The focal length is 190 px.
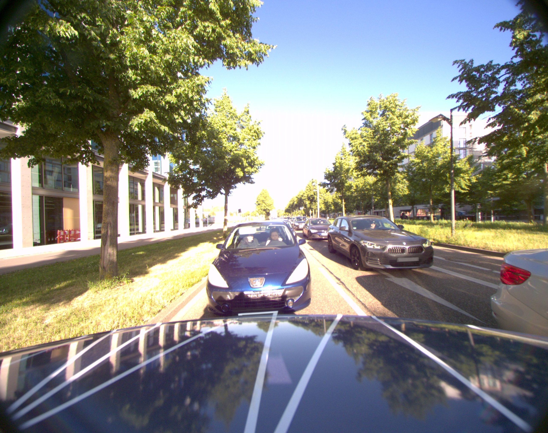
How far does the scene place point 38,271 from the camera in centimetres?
679

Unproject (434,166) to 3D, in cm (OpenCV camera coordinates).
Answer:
(2086, -677, 2510)

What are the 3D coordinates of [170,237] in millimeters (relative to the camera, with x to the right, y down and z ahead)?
(-9908, 1794, 18178)

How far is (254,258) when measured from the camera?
3.50 meters

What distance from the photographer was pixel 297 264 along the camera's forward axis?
3.32 meters

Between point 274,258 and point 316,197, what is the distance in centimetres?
4008

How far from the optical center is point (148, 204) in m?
22.1

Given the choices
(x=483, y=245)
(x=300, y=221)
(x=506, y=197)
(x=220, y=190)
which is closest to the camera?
(x=483, y=245)

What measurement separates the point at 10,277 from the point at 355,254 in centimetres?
1068

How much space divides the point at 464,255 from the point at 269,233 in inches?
313

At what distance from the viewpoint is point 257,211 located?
177ft

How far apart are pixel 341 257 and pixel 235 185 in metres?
9.91

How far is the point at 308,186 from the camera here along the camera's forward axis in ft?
143

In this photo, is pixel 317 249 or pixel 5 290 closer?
pixel 5 290

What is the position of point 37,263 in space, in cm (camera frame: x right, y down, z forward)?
(-974, 184, 790)

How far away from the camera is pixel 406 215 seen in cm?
6611

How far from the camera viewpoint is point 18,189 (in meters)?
10.9

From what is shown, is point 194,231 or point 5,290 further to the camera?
point 194,231

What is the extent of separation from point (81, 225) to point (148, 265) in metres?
14.9

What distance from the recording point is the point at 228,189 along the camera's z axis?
14163 mm

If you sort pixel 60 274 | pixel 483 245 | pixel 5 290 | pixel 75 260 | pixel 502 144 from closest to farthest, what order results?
pixel 5 290 → pixel 60 274 → pixel 502 144 → pixel 483 245 → pixel 75 260

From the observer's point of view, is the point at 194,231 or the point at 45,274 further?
the point at 194,231

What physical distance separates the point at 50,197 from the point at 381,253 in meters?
21.4
